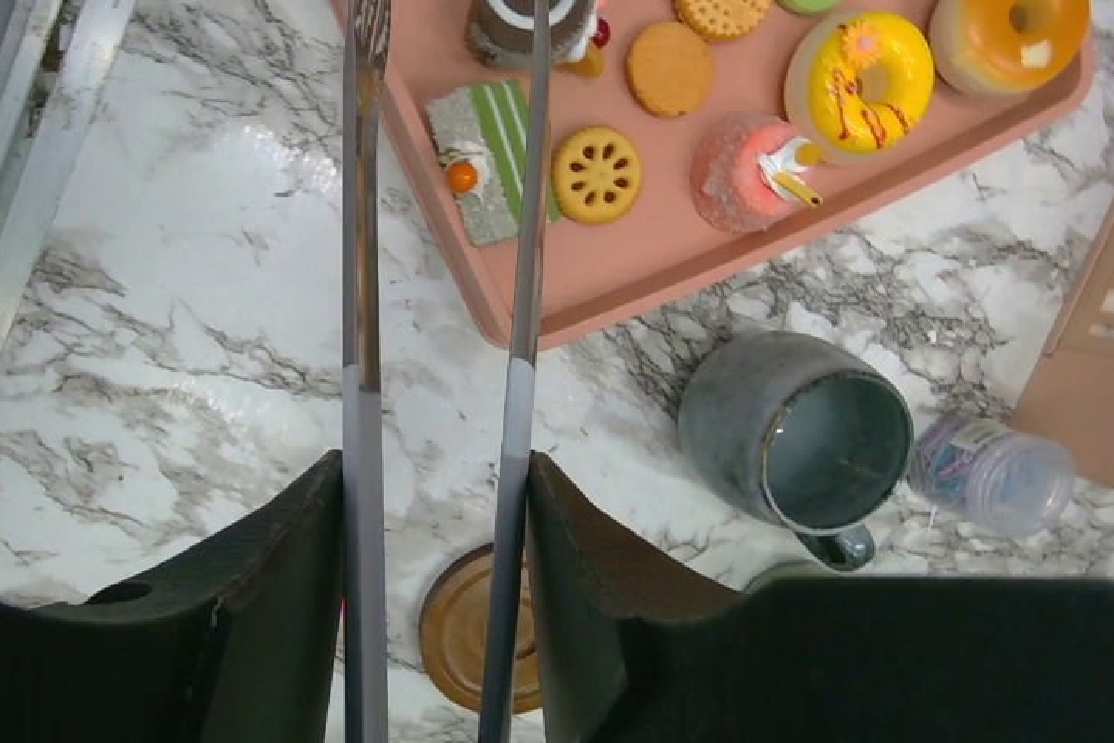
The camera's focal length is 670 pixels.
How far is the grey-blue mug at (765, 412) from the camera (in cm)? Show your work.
Physical size ≈ 10.5 cm
Edge pixels: (698, 370), (891, 492)
Size in the image = √((891 − 698)² + (492 − 370)²) = 228 px
Distance from the camera = focal length × physical size / size in the image = 670 × 10.5 / 228 = 30.9 cm
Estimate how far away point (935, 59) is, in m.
0.33
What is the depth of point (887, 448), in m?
0.32
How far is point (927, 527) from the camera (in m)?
0.43
